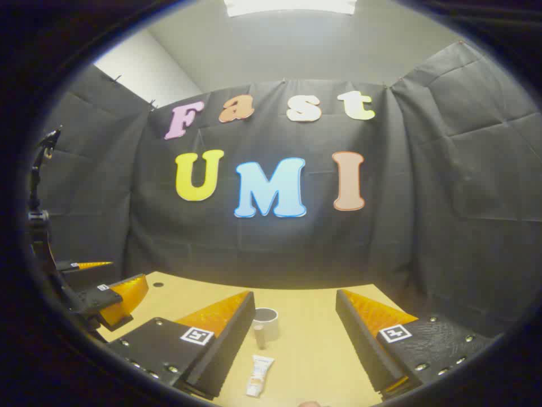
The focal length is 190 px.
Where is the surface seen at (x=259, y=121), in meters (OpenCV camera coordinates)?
(-0.081, -0.531, 0.954)

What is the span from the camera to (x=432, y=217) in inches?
22.41

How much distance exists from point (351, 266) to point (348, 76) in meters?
1.79

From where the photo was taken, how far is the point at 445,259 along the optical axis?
46.8 cm

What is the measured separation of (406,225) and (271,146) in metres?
0.83

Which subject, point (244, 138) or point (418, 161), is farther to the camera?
point (244, 138)

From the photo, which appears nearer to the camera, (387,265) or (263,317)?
(263,317)

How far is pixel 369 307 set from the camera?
0.09 m

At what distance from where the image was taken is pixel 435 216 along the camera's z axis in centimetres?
55.7

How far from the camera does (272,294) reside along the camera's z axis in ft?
2.16

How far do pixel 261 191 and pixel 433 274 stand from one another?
37.68 inches

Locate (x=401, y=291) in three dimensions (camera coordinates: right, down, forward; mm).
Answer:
(674, 538, 668)

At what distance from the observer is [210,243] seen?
88.7 centimetres

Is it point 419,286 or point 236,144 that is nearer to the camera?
point 419,286

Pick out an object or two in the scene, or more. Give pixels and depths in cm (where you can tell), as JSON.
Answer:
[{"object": "white cup", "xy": [266, 323], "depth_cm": 34.1}, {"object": "desktop", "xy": [307, 317], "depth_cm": 47.1}, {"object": "small white toothpaste tube", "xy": [259, 376]}]

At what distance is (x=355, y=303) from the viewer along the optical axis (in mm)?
100

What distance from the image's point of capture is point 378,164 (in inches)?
31.23

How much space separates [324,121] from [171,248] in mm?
1173
